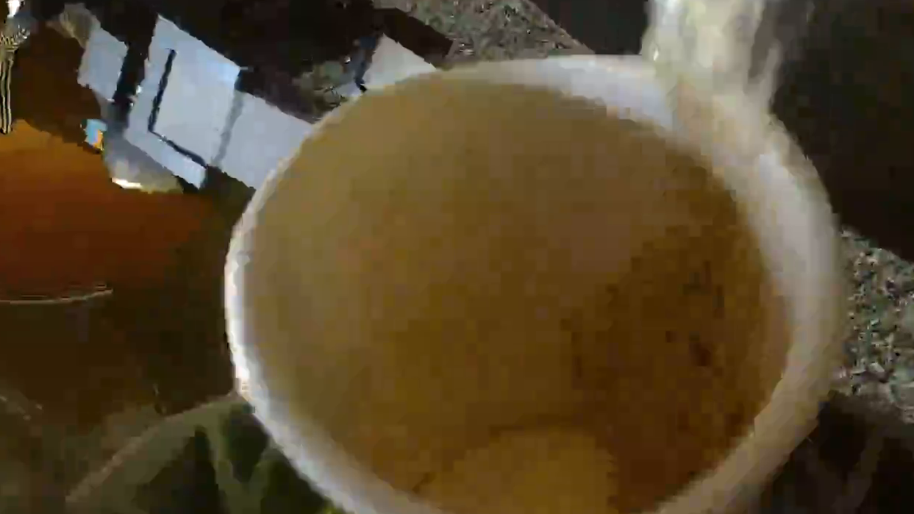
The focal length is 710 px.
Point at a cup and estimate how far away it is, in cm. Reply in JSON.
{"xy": [537, 296], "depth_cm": 13.7}
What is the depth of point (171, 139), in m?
0.192
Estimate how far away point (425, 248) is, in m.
0.122
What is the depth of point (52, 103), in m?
0.793
